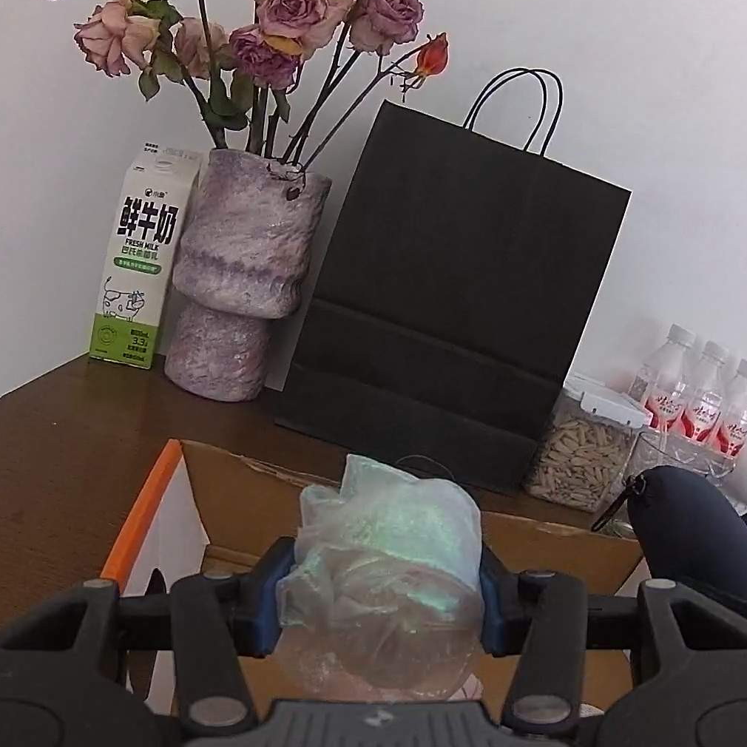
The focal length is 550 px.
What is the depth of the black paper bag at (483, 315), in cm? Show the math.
True size: about 25.1 cm
Endpoints: (324, 259), (576, 349)
Size in the image = sqrt((576 - 324)^2 + (349 - 259)^2) = 268 px
Depth = focal length * true size / size in the image = 550 * 25.1 / 268 = 51.5 cm
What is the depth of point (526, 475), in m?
0.570
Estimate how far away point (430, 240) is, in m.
0.487
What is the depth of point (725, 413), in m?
0.601
